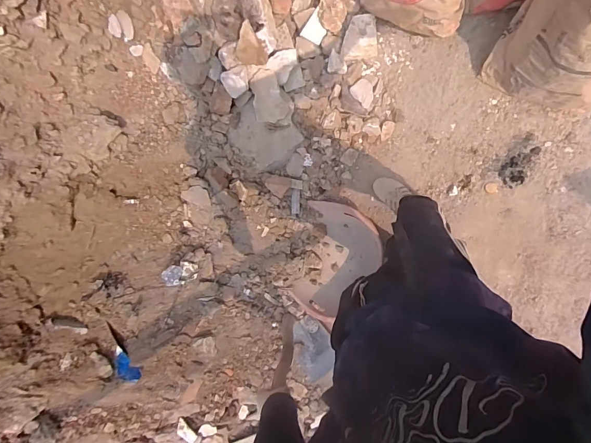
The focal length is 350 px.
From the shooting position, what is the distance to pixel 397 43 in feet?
4.266

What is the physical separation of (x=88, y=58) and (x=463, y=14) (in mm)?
1411

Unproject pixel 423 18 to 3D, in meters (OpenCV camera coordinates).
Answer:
(0.431, -0.676, 1.118)

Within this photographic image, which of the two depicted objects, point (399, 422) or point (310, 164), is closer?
point (399, 422)

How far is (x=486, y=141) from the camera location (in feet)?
4.041

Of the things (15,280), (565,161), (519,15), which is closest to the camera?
(519,15)

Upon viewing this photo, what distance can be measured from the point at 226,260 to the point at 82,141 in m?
0.687

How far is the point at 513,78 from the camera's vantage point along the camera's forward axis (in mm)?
1081

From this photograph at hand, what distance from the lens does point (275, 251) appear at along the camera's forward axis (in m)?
1.511

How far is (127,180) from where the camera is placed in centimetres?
145.1

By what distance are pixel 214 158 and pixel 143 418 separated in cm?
109.6

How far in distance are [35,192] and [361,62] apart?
1.267 meters

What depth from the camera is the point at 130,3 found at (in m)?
1.389

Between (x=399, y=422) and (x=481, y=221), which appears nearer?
(x=399, y=422)

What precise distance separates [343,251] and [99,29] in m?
1.288

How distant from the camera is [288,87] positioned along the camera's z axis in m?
1.387

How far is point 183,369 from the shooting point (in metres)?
1.445

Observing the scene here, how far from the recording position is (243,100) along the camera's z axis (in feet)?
4.582

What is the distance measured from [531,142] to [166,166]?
4.601 feet

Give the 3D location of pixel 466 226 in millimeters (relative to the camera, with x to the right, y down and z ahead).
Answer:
(661, 21, 1287)

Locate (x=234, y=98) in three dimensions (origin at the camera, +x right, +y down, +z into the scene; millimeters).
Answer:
(-227, -474, 1350)

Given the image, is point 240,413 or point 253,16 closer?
point 253,16

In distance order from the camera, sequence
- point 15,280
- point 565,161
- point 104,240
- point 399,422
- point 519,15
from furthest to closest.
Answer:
point 104,240 > point 15,280 > point 565,161 > point 519,15 > point 399,422
